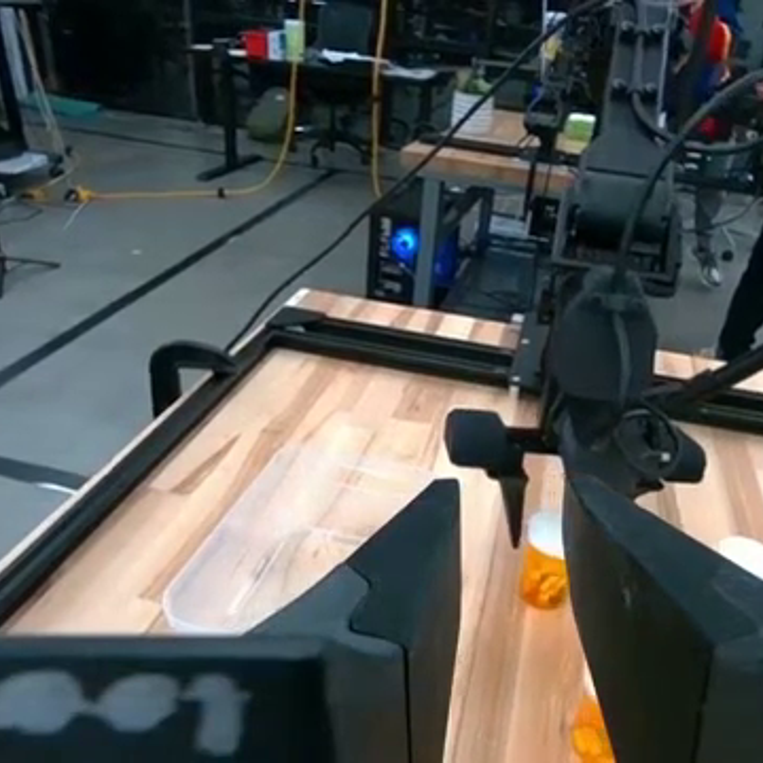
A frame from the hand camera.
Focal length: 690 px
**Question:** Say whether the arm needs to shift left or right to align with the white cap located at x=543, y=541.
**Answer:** right

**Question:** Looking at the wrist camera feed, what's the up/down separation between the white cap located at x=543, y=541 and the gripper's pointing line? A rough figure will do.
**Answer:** 0.24 m down

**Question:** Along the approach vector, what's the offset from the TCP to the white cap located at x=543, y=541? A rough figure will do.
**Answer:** 0.37 m

